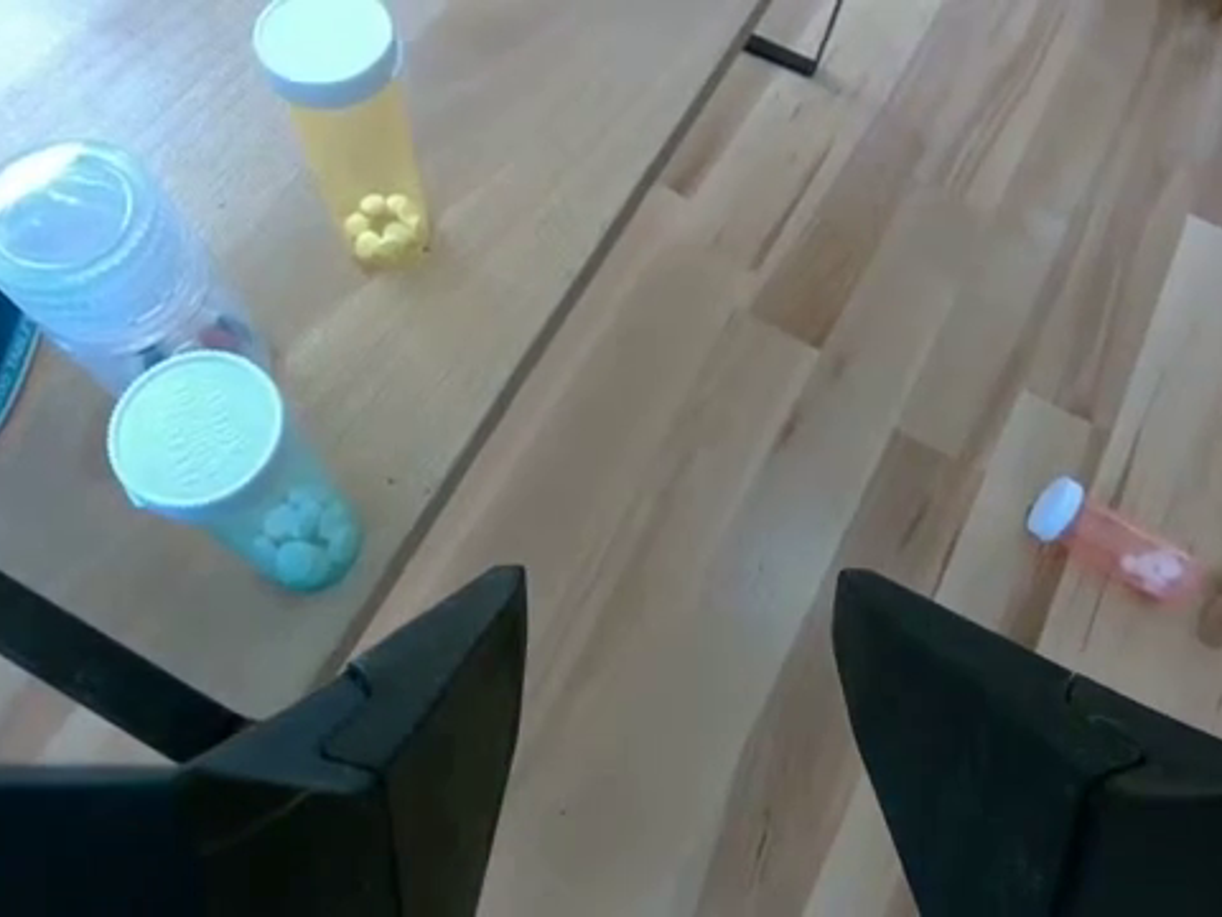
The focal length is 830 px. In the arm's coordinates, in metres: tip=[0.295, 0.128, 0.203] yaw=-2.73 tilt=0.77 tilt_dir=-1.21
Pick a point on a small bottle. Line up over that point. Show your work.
Small bottle: at (1111, 546)
Where the gripper would land: (624, 751)
Gap right in the image: about 0.206 m
Gap up in the image: about 0.081 m
Image right, in the arm's axes = (cos(yaw), sin(yaw)) = (cos(-2.73), sin(-2.73)) = (-0.916, -0.400)
Image up, in the arm's axes = (-sin(yaw), cos(yaw)) = (0.400, -0.916)
Move = gap right * image right + gap up * image up = 0.206 * (-0.916, -0.400) + 0.081 * (0.400, -0.916) = (-0.156, -0.157) m
New position = tip + move = (0.295, 0.128) + (-0.156, -0.157) = (0.139, -0.029) m
Distance to move = sqrt((-0.156)^2 + (-0.157)^2) = 0.221 m
Lined up to begin with (within 0.02 m)? 0.221 >= 0.02, so no
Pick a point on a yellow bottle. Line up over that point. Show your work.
Yellow bottle: at (337, 54)
Where the gripper would land: (624, 751)
Gap right in the image: about -0.063 m
Gap up in the image: about 0.107 m
Image right, in the arm's axes = (cos(yaw), sin(yaw)) = (cos(-2.73), sin(-2.73)) = (-0.916, -0.400)
Image up, in the arm's axes = (-sin(yaw), cos(yaw)) = (0.400, -0.916)
Move = gap right * image right + gap up * image up = -0.063 * (-0.916, -0.400) + 0.107 * (0.400, -0.916) = (0.101, -0.073) m
New position = tip + move = (0.295, 0.128) + (0.101, -0.073) = (0.396, 0.055) m
Distance to move = sqrt(0.101^2 + (-0.073)^2) = 0.125 m
Lined up to begin with (within 0.02 m)? 0.125 >= 0.02, so no
